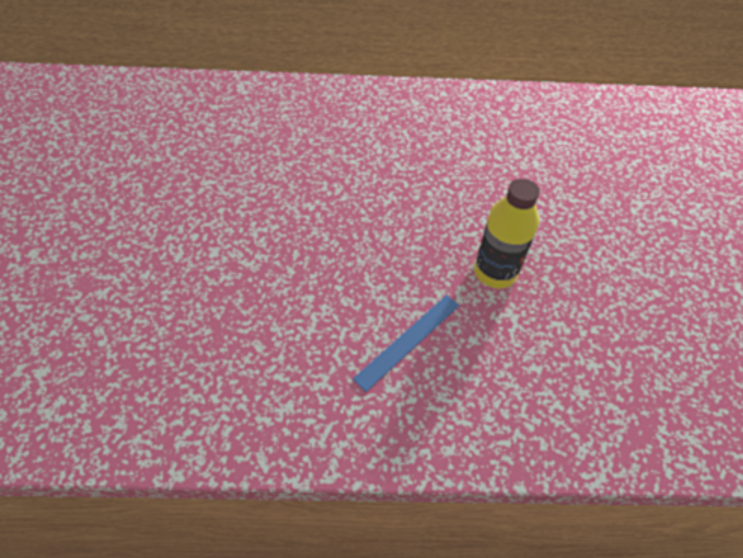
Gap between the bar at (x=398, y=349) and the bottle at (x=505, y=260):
44 mm
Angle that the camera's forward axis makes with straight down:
36 deg
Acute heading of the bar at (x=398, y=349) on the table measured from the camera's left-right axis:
45 deg
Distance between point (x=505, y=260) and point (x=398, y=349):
146 mm
